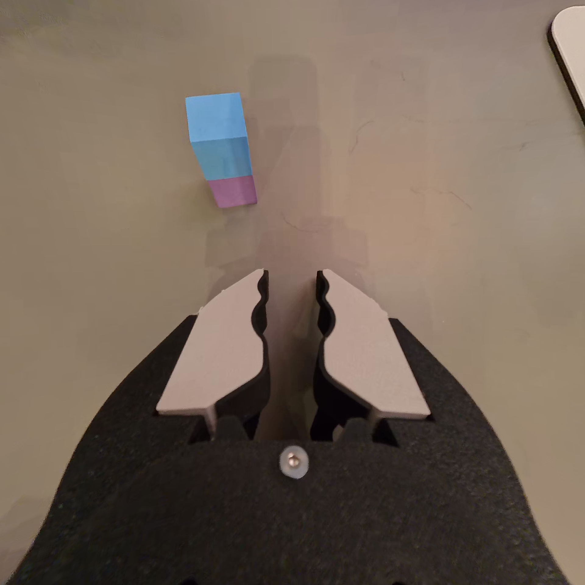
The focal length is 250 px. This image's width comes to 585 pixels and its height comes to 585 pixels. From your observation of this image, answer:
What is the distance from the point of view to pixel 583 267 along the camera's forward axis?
0.514ft

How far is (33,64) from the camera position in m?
0.172

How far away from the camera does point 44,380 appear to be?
13.2cm

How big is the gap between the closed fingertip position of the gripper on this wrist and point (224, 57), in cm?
17.5

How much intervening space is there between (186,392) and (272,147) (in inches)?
6.37

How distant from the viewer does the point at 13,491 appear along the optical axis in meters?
0.121

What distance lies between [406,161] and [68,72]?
0.244 m

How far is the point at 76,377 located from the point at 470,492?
0.571 feet

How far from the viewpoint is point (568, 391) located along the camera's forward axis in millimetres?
140

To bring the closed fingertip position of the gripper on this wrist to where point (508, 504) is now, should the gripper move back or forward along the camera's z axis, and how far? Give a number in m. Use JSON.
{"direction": "back", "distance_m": 0.096}

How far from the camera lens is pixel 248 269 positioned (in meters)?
0.149

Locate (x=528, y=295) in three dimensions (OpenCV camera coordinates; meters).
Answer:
(0.146, 0.002, 0.152)

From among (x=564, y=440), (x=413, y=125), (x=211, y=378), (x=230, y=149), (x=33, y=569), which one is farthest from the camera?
(x=413, y=125)

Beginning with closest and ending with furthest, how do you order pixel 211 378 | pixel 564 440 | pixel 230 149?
pixel 211 378 → pixel 230 149 → pixel 564 440

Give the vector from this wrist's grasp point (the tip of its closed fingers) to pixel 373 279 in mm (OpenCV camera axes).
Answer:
(49, 2, 8)

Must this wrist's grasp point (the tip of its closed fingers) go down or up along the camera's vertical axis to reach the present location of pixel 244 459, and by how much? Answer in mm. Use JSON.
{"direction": "down", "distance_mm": 44}

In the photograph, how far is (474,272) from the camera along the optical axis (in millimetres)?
154

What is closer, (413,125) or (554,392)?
(554,392)

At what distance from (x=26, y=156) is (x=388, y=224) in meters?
0.237

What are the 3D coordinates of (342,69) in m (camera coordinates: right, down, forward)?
(0.037, -0.166, 0.183)

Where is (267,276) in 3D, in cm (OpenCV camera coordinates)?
(-1.4, -1.0, 14.4)

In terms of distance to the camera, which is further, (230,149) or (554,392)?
(554,392)

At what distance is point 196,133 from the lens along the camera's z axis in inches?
4.24

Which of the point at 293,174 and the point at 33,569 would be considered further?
the point at 293,174

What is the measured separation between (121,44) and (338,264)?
0.741ft

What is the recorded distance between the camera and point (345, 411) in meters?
0.069

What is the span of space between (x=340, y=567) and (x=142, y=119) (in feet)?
0.766
